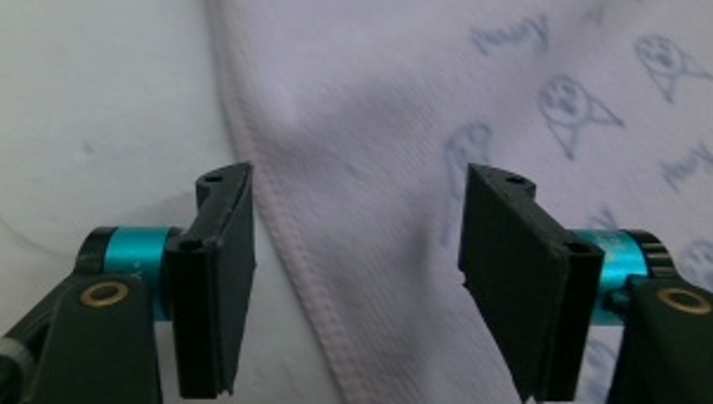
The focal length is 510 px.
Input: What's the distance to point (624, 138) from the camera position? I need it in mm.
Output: 165 millimetres
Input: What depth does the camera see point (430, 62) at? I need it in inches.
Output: 5.6 inches
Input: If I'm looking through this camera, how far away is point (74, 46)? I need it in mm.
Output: 119 millimetres
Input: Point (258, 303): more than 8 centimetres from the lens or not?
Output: yep
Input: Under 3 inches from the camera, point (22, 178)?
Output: nope
